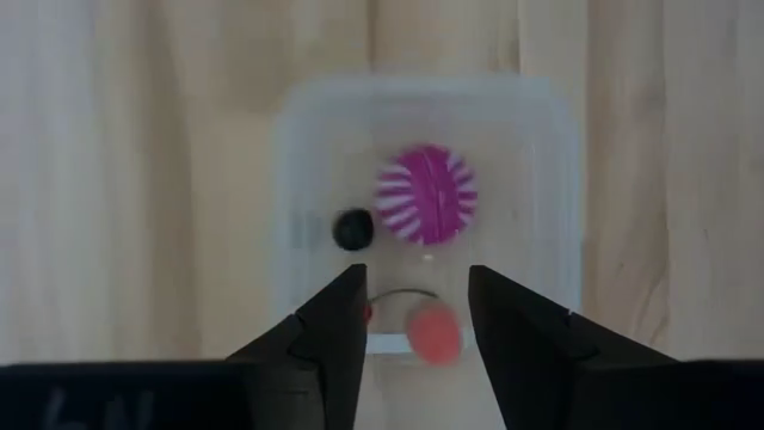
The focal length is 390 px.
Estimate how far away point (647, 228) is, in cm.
24.8
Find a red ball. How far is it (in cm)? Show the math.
Position in the image: (433, 332)
Opposite edges: (424, 305), (444, 365)
Apparent size = √((444 - 424)² + (365 - 305)²) = 63 px
Real size ≈ 3.6 cm
Distance = focal length · real size / apparent size = 390 · 3.6 / 63 = 22.3 cm
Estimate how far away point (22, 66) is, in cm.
22.9
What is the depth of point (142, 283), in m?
0.233
